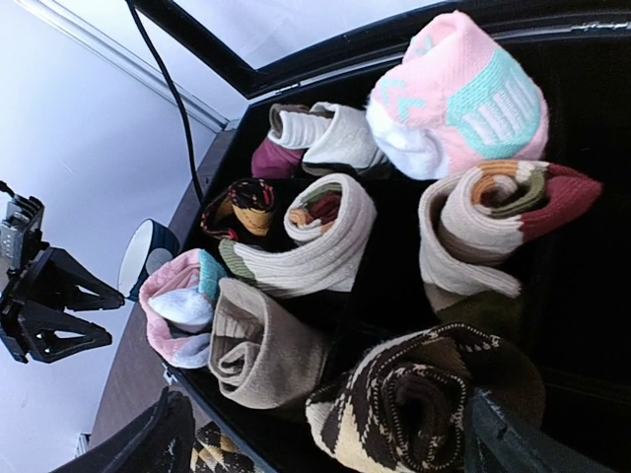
Operator: What sign is the black case @ (573, 46)'s horizontal offset from centre if leftward counts as positive, negative or positive?
Robot: negative
Operator: If you kept only the pixel columns with index above width / 2, would the part of the black case @ (573, 46) still be visible?
Robot: yes
